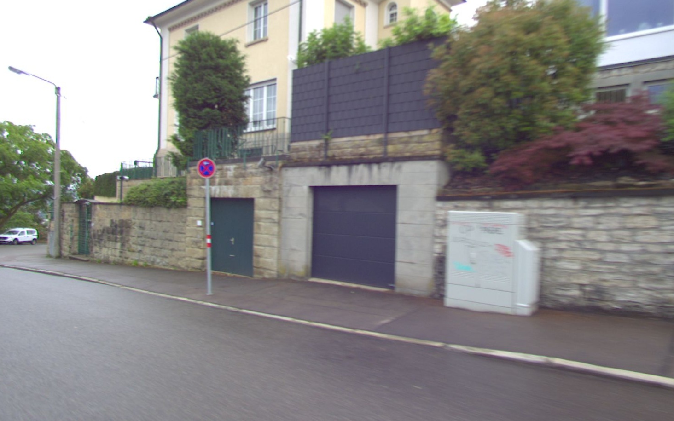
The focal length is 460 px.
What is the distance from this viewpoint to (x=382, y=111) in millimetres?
10165

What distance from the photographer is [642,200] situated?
21.9ft

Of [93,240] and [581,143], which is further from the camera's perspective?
[93,240]

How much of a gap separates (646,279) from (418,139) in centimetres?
468

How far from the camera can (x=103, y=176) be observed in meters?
35.1

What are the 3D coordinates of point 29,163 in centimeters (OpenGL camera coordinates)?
(-3915, 582, -5968)

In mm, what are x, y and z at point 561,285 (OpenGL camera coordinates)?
(3634, -1186, -7330)

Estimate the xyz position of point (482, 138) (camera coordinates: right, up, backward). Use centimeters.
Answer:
(272, 131, -848)

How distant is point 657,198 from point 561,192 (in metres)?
1.30

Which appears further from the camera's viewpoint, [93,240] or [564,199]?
[93,240]

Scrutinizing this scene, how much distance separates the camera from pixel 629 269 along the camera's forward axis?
6.70 meters

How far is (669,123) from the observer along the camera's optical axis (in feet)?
22.7

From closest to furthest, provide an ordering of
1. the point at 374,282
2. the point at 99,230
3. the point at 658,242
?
the point at 658,242 → the point at 374,282 → the point at 99,230

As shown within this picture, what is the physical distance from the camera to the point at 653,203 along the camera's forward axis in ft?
21.3

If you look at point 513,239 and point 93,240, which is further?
point 93,240

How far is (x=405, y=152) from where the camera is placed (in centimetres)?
960

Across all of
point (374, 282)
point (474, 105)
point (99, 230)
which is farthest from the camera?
point (99, 230)

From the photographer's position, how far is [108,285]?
12065 millimetres

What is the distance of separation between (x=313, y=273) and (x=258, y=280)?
1.49m

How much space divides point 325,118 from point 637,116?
6428 mm

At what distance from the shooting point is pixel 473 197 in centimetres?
840

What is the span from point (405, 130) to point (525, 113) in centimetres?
246

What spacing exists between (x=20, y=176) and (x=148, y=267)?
4973cm
